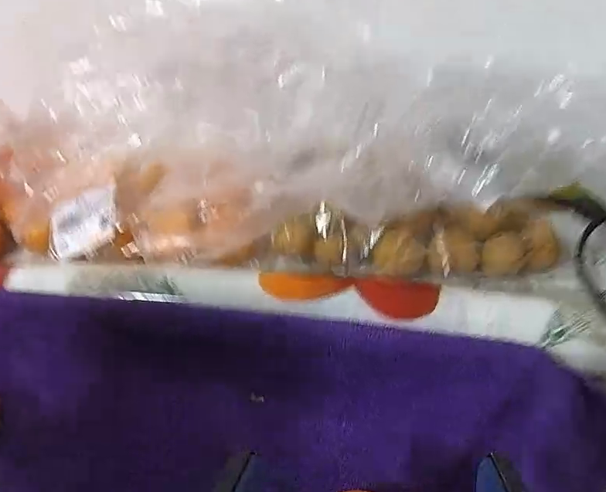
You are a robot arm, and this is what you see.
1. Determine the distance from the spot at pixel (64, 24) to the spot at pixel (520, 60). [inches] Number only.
11.1
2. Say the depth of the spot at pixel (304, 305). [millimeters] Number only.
201
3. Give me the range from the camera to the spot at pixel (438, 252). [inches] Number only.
9.1
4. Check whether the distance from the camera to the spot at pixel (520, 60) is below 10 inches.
yep
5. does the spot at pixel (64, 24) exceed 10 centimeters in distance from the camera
yep
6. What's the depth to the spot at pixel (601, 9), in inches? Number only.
6.6
